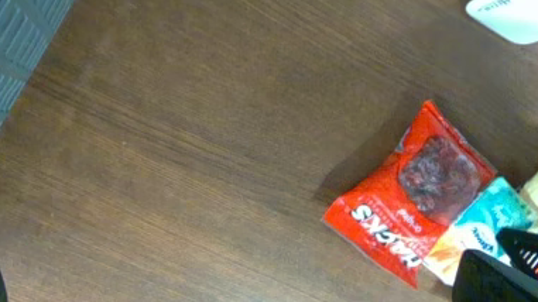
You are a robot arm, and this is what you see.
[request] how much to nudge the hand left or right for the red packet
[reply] The left-right offset of the red packet with respect to the end effector is 15.5 cm to the right.
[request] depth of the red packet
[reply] Seen from the camera, the red packet lies at a depth of 44.5 cm.
